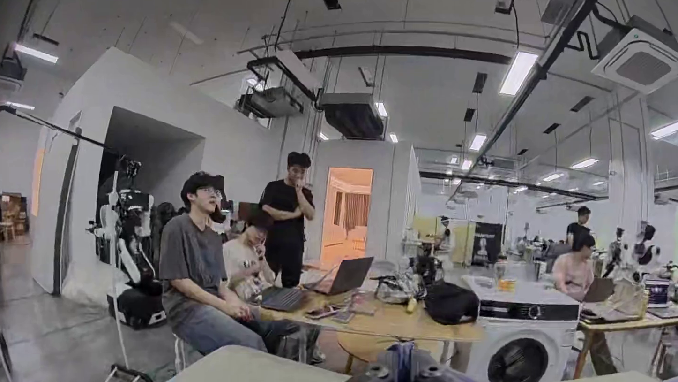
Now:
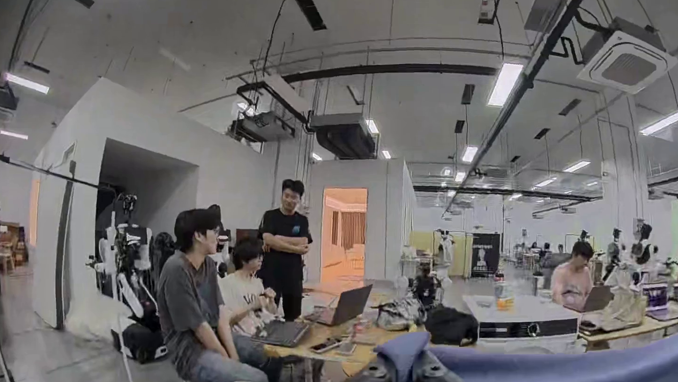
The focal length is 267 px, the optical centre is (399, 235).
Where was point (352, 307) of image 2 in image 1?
[351, 277]
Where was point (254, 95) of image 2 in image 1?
[265, 70]
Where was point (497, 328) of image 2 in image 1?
[498, 308]
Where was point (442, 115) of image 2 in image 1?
[452, 102]
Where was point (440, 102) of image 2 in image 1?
[451, 88]
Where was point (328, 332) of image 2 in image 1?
[325, 300]
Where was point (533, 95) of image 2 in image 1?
[546, 88]
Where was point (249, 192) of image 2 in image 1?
[255, 166]
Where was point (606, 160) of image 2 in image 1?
[614, 159]
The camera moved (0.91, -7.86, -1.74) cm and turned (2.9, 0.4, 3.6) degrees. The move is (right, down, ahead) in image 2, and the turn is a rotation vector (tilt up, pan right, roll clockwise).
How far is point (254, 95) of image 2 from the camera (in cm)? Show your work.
Match in image 1: (265, 70)
Lens distortion: too large to triangulate
Estimated depth ≈ 436.1 cm
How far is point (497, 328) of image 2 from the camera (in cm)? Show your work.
Match in image 1: (498, 308)
Lens distortion: too large to triangulate
Estimated depth ≈ 122.4 cm
